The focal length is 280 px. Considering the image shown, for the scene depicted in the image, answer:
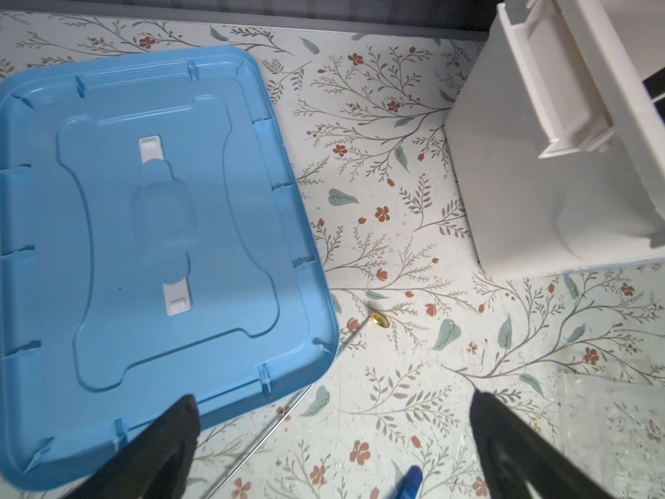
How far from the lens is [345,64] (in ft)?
1.114

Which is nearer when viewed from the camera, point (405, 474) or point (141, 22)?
point (405, 474)

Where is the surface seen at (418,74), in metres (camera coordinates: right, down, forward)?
(0.107, -0.205, 0.349)

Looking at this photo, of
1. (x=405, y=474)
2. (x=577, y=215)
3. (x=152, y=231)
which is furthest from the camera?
(x=152, y=231)

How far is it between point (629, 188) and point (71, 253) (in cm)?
37.9

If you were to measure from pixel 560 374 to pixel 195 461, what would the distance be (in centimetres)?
32.6

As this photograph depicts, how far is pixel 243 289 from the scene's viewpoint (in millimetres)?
246

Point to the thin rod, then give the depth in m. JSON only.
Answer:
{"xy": [265, 436], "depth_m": 0.218}

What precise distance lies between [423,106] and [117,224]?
1.117ft

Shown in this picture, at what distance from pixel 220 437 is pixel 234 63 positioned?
340 millimetres

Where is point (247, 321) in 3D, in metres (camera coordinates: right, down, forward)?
(-0.072, 0.057, 0.239)

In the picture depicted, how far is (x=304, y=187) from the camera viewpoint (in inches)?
11.29

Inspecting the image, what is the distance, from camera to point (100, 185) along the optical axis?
255 mm

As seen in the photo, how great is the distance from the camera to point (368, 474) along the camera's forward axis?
22.3 cm

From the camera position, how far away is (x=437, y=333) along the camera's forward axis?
261 millimetres

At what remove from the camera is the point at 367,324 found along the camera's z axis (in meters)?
0.256

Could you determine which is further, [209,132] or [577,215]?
[209,132]

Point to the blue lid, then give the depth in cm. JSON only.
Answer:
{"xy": [143, 241], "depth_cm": 24.6}

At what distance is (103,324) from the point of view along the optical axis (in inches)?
8.83
